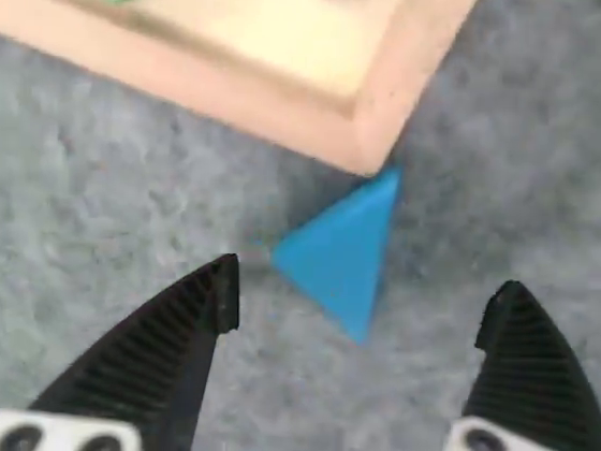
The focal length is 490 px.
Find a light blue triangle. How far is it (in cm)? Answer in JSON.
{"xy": [342, 259], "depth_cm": 11.9}
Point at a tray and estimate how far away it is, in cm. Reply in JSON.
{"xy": [242, 108], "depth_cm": 10.6}
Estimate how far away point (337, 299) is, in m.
0.125
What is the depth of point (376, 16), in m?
0.099
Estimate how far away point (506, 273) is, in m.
0.131
